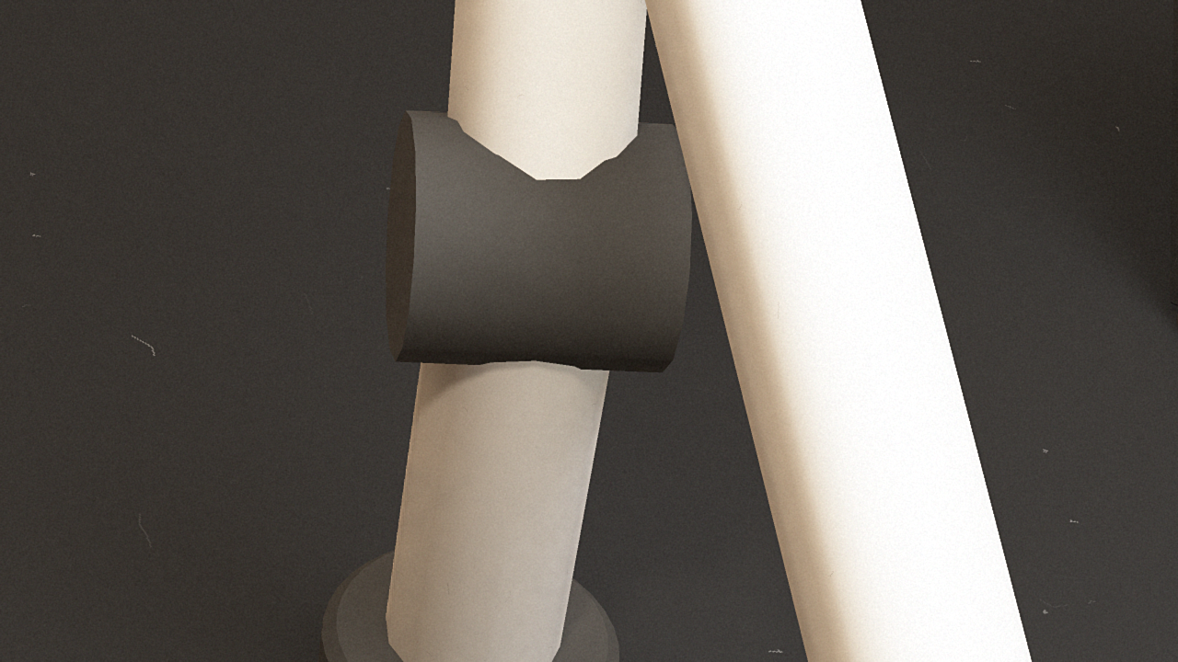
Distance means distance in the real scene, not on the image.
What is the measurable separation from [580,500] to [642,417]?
7.75 inches

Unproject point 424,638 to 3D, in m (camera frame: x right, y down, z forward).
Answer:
(-0.049, 0.091, 1.045)

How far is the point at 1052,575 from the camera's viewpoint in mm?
1185

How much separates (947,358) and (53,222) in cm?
47.8

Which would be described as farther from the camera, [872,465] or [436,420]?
[436,420]

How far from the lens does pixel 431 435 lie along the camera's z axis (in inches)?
39.61

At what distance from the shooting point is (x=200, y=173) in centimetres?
129.9

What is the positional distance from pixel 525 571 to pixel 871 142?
20.6 cm

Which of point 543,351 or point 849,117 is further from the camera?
point 543,351

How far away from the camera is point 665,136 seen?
3.189 ft

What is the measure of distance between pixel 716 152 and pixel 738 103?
14 millimetres

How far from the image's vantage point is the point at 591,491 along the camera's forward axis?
1.186 m

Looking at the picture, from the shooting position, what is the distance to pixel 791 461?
868mm

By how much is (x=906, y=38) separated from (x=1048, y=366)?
0.214 meters

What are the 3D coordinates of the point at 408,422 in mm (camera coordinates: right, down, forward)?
(-62, 31, 1202)

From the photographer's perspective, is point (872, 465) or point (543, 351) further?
point (543, 351)

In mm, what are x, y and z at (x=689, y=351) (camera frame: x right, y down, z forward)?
(36, 7, 1255)

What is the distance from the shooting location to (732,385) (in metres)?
1.242

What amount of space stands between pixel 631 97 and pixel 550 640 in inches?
7.18

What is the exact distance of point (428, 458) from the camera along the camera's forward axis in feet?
3.317

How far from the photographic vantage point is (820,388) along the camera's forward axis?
864 millimetres
